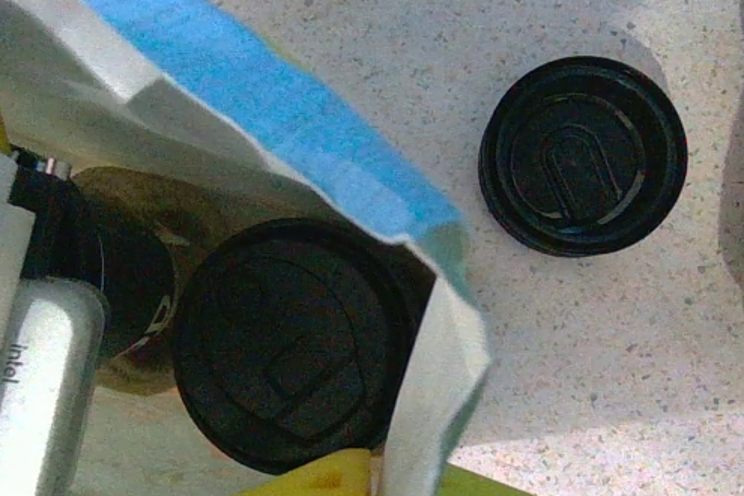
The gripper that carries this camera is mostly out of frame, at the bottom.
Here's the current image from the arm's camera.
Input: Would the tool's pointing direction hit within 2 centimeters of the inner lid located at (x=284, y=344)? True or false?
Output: False.
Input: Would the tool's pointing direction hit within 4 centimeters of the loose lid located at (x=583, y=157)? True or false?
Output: False.
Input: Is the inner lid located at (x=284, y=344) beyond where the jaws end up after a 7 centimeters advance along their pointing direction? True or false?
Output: True.
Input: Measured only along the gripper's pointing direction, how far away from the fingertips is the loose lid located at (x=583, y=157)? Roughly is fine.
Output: Roughly 8 inches ahead of the tips.
